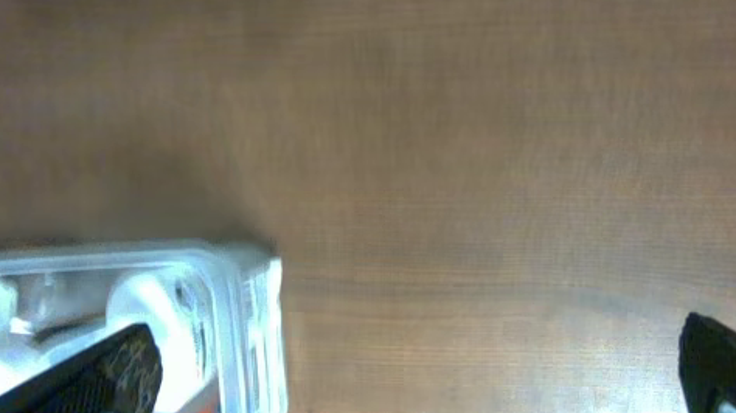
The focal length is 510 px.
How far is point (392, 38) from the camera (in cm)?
31.2
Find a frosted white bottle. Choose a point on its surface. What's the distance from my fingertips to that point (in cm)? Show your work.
Where the fingertips would meet: at (398, 352), depth ≈ 9.5 cm
Frosted white bottle: at (160, 298), depth ≈ 21.4 cm
Forward = object depth - fingertip depth = 21.4 - 9.5 = 11.9 cm
Right of the fingertips ≈ -10.2 cm
Down from the fingertips ≈ 2.1 cm
Straight-line distance = √(forward² + right² + down²) = √(11.9² + (-10.2)² + 2.1²) = 15.8 cm
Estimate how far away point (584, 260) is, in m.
0.296
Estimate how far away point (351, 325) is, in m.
0.305
